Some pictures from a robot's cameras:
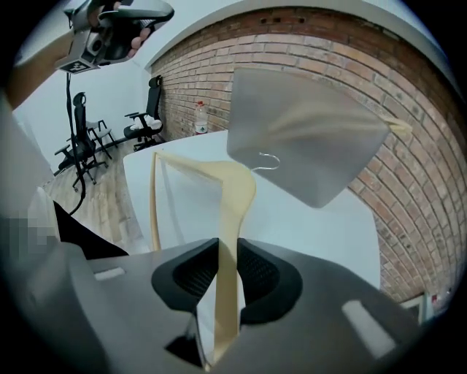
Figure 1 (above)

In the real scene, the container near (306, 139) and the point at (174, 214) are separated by 28.5cm, point to point.
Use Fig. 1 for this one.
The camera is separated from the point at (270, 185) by 27.4cm.
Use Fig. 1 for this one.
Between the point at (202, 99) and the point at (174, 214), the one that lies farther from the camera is the point at (202, 99).
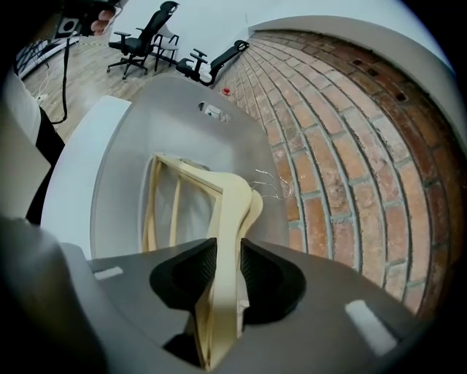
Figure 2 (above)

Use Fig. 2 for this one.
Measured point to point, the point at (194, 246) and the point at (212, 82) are 188.7cm apart.
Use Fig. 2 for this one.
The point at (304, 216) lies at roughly 23.2cm from the camera.
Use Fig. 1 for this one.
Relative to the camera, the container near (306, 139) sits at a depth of 17.7cm.
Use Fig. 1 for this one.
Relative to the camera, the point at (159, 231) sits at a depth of 15.8cm.
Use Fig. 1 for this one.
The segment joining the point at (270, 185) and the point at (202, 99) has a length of 88.6cm.
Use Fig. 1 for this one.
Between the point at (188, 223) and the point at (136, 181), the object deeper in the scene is the point at (136, 181).
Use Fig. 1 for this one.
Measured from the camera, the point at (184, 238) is 15.8cm away.
